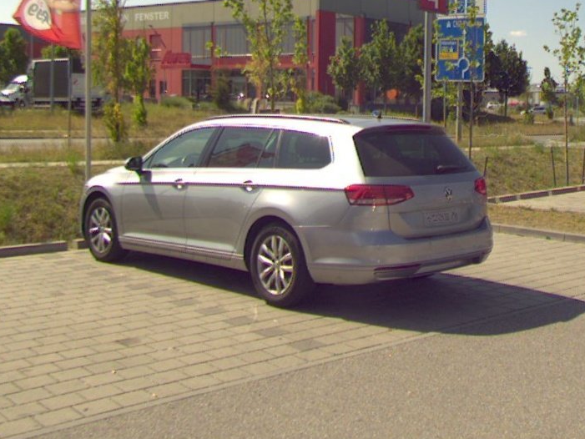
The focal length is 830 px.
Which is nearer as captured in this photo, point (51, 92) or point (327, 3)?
point (51, 92)

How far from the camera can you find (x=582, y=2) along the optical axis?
23400 millimetres

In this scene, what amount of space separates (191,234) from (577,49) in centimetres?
1947

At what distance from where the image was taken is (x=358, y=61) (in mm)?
62429

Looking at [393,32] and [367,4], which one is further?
[367,4]

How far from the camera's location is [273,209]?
21.4ft

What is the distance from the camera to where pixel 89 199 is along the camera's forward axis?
8.90m

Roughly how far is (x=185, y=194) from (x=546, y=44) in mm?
18738

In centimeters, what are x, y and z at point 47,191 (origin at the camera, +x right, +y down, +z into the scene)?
(-464, -55, 1650)

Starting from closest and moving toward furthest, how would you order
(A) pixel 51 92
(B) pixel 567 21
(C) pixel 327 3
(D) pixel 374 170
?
(D) pixel 374 170, (B) pixel 567 21, (A) pixel 51 92, (C) pixel 327 3

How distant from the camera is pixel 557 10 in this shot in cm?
2310

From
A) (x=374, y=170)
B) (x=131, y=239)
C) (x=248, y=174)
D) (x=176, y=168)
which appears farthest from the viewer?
(x=131, y=239)

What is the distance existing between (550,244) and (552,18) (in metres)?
16.0

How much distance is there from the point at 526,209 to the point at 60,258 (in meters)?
6.48

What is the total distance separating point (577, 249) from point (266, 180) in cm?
407

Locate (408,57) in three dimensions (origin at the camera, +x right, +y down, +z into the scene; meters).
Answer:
(9.74, -13.09, 68.23)

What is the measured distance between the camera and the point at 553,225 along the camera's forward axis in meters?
10.3

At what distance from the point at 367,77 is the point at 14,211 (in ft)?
176

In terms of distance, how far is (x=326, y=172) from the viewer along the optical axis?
6.27 m

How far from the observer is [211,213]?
7.14m

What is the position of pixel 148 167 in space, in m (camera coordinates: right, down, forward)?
(-1.35, -0.49, 8.12)

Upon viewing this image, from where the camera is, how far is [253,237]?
686cm
